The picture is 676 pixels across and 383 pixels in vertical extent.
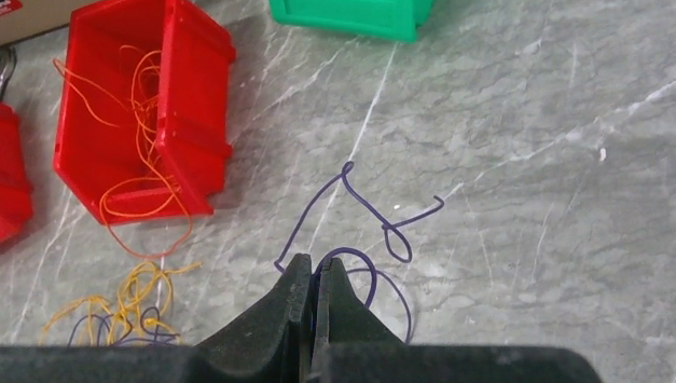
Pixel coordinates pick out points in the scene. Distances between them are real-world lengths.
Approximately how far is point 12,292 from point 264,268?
318 millimetres

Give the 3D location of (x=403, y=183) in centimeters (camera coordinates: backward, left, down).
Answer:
(-32.6, -4.5, -0.5)

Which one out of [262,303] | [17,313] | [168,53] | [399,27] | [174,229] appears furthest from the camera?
[17,313]

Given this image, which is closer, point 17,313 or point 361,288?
point 361,288

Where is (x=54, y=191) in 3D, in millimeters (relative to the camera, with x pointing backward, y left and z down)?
(-489, 299, 0)

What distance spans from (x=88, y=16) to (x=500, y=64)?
0.333 meters

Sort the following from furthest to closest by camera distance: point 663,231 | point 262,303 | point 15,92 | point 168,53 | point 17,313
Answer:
point 15,92
point 17,313
point 168,53
point 663,231
point 262,303

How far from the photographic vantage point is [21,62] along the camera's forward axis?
0.564m

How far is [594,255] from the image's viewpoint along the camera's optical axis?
268 millimetres

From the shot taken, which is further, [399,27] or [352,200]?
[352,200]

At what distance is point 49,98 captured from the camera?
52.6cm

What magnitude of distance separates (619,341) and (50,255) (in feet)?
1.639

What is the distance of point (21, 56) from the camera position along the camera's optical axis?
0.566 meters

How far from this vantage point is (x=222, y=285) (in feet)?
1.224

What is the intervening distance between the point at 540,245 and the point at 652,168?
2.93 inches

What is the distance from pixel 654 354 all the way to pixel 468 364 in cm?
27.8

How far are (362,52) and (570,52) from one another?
0.145 metres

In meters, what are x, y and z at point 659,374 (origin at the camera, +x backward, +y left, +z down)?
(-0.243, -0.170, 0.097)

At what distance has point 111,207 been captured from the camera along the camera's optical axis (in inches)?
15.16

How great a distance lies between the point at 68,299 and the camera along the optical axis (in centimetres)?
44.7

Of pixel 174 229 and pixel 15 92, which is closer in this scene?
pixel 174 229

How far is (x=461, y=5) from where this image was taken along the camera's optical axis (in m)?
0.335

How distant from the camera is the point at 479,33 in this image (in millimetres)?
325
